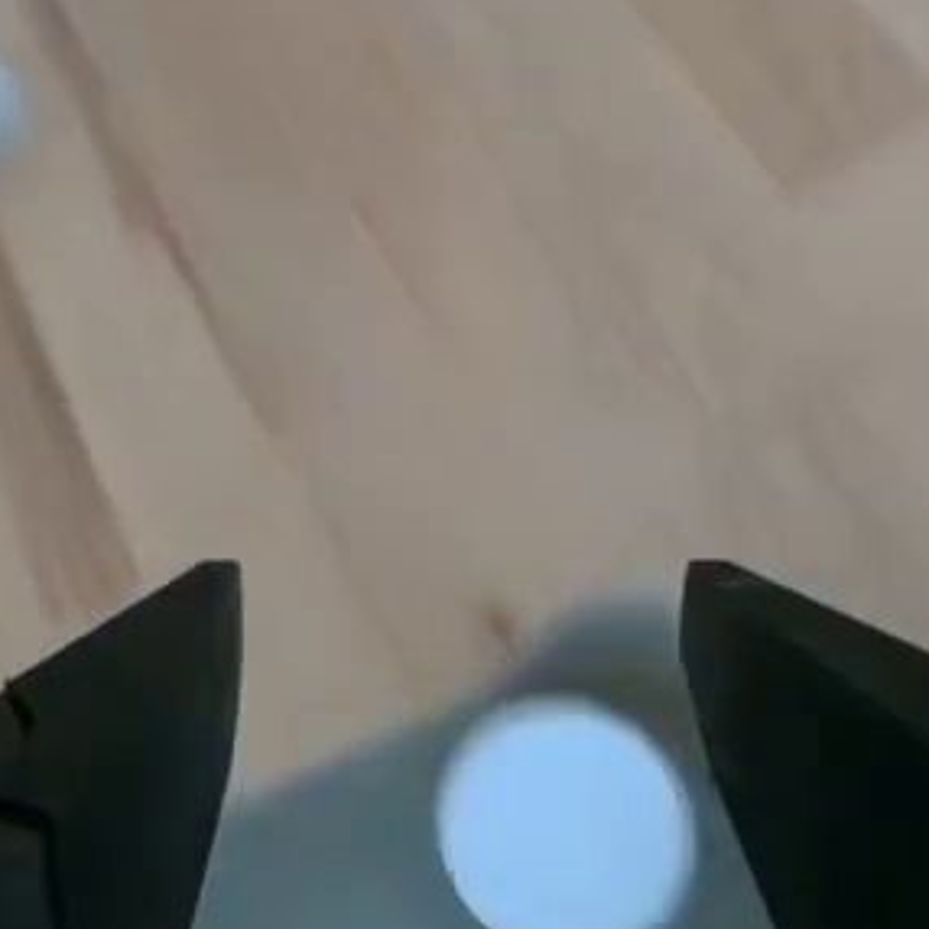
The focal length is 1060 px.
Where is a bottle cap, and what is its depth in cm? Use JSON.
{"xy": [563, 820], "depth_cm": 15.4}
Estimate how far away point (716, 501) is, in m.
0.23
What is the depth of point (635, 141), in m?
0.27
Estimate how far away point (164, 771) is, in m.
0.08
